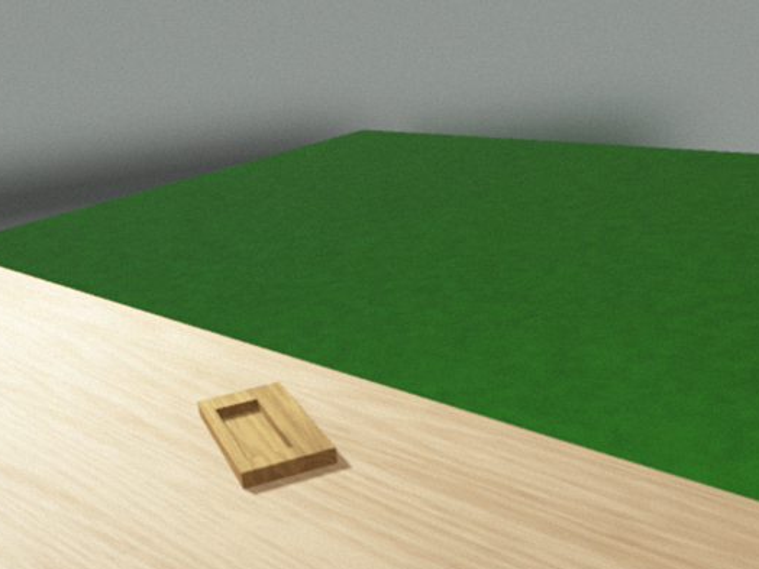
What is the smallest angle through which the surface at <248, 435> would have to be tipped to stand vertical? around 90 deg
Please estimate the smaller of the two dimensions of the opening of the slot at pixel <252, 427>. around 3 centimeters
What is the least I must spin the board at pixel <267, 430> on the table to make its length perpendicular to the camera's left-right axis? around 21 deg
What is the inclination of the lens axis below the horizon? around 18 deg
